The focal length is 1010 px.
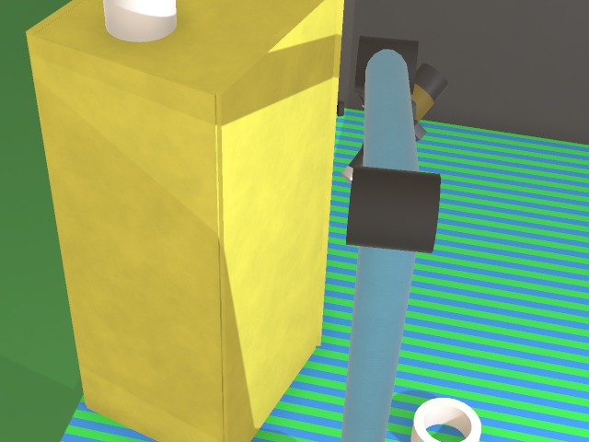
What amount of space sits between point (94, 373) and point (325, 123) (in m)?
0.540

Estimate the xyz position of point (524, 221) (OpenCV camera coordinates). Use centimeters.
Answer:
(46.8, 0.1, 206.7)

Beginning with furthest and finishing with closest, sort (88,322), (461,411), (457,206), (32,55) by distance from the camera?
(457,206) > (461,411) > (88,322) > (32,55)

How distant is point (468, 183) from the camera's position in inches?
84.95

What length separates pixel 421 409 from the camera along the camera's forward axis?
5.333ft

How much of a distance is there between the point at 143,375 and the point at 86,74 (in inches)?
20.42

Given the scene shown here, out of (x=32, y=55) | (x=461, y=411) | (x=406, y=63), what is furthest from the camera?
(x=461, y=411)

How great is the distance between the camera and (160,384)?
1521 mm

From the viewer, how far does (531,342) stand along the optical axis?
1811mm

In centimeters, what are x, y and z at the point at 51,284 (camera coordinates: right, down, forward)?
(-68.4, 18.0, 286.0)

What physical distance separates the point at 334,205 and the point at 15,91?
6.250 feet

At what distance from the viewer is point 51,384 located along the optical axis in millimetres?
2585

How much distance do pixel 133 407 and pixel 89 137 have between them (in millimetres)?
512

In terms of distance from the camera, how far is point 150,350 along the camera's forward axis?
148.2 cm

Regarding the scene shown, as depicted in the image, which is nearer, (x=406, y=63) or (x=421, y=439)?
(x=406, y=63)

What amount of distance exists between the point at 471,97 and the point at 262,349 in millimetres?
979

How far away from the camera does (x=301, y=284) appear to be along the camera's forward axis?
5.238 ft

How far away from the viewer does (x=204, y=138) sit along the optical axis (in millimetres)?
1176

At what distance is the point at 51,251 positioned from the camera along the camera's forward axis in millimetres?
2966

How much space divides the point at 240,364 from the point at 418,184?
24.06 inches

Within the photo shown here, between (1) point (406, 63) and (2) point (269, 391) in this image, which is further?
(2) point (269, 391)

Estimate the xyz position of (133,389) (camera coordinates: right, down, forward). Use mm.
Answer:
(-248, 259, 1565)
